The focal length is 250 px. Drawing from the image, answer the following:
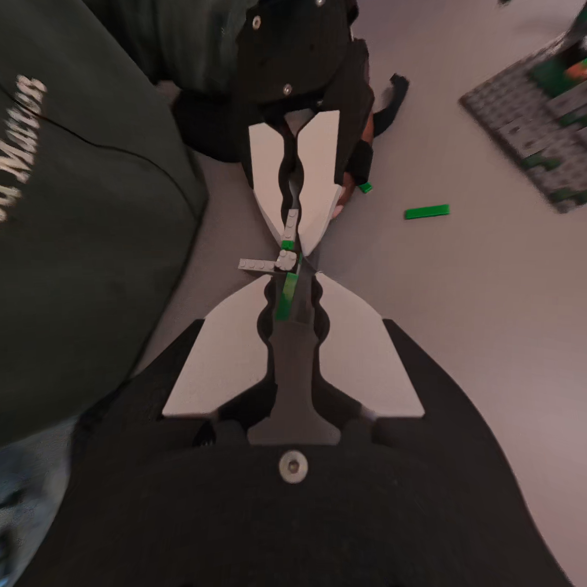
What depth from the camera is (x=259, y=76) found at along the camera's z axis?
0.514 ft

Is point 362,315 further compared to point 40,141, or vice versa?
point 40,141

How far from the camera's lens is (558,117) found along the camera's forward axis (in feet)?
0.590

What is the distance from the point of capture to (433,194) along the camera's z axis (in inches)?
8.18

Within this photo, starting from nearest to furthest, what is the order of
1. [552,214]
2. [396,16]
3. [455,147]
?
1. [552,214]
2. [455,147]
3. [396,16]

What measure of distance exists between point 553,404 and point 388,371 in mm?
166

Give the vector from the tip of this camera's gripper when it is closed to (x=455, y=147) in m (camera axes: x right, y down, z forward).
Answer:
(0.137, -0.115, 0.065)

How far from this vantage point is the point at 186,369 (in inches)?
2.93

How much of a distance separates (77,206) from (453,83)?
0.342 metres

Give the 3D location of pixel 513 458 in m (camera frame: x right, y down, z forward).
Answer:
(0.141, 0.106, 0.158)

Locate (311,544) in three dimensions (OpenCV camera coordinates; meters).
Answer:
(0.003, 0.041, 0.040)

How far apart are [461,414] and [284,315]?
112mm

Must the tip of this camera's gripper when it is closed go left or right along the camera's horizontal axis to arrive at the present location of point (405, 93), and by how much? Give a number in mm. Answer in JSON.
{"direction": "right", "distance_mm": 105}

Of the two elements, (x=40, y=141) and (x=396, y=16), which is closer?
(x=40, y=141)

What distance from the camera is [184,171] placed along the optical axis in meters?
0.273

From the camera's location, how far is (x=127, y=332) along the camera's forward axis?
25.5cm

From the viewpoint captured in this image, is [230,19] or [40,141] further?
[230,19]

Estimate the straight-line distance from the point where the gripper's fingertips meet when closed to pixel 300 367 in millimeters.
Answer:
107

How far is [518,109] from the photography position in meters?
0.192

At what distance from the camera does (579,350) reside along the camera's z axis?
0.514 feet

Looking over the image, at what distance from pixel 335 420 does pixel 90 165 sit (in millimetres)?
269

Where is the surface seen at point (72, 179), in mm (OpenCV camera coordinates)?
(-177, -92, 198)

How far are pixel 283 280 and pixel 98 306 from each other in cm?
17.5

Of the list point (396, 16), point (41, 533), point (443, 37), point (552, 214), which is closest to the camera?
point (552, 214)

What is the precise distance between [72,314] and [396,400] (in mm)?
260

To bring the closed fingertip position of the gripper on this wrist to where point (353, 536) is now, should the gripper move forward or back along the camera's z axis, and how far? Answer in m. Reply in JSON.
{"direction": "back", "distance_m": 0.103}

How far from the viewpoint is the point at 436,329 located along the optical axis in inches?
7.39
